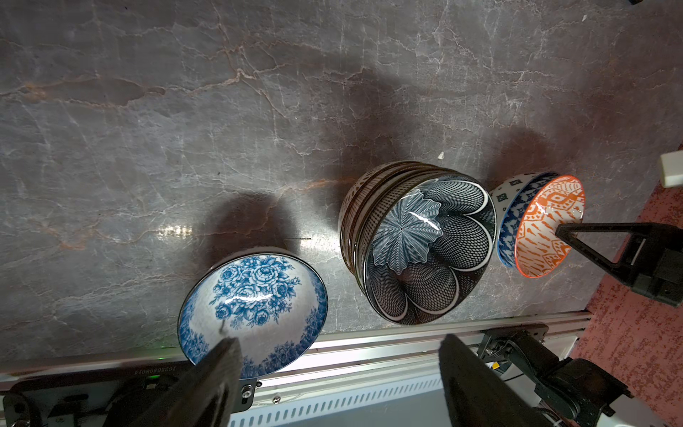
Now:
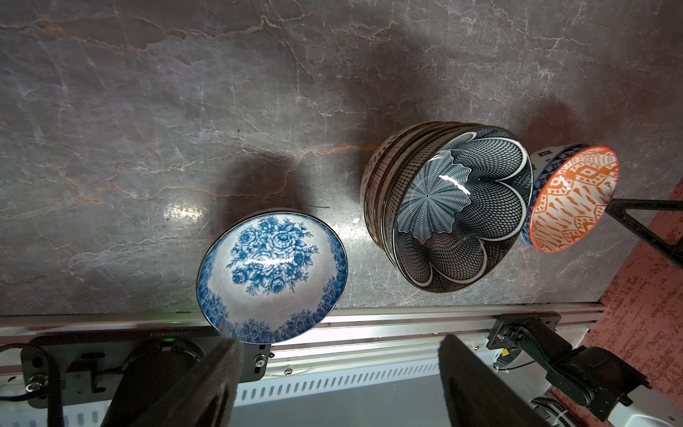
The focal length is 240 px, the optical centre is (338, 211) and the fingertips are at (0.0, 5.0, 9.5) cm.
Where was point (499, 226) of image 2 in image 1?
[469, 257]
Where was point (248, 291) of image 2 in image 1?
[232, 325]
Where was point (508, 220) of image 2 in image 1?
[477, 251]
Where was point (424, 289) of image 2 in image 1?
[399, 322]
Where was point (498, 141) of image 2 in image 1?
[460, 183]
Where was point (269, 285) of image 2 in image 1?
[253, 317]
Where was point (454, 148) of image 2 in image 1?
[422, 188]
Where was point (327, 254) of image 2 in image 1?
[309, 286]
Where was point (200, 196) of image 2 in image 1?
[182, 236]
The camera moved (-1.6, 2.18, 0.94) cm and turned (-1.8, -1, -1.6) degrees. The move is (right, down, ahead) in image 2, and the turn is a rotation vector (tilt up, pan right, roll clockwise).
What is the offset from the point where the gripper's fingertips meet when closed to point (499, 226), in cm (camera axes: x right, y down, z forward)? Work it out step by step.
In image 1: (469, 257)
Lens distortion: small
With the camera's turn undone = (469, 257) rotated by (1.8, 1, 1.6) degrees = (472, 253)
Shift in x = 472 - 499 = -27 px
Pixels from centre = 472 - 338 = 134 px
Depth = (focal length · move right - pixels from centre · move ahead) / shift = (240 · (-1.6) - 134 · 0.94) / (-27) = (-384 - 125.96) / (-27) = -509.96 / (-27) = 18.9 cm
Right of the camera ≈ 12.7 cm
Down from the camera ≈ 1.0 cm
Offset = (right, down, depth) - fingertips = (12.7, 1.0, 18.9) - (0.0, 5.0, 9.5) = (12.7, -4.0, 9.4) cm
Would the fingertips close on that exact spot? no
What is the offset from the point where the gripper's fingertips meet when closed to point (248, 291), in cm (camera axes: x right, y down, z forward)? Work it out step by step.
In image 1: (232, 325)
Lens distortion: small, but non-square pixels can throw off triangulation
Depth by eye ≈ 22.5 cm
Right of the camera ≈ -8.4 cm
Down from the camera ≈ 7.0 cm
Offset = (right, down, depth) - fingertips = (-8.4, 7.0, 22.5) - (0.0, 5.0, 9.5) = (-8.4, 2.0, 13.0) cm
Would the fingertips close on that exact spot? no
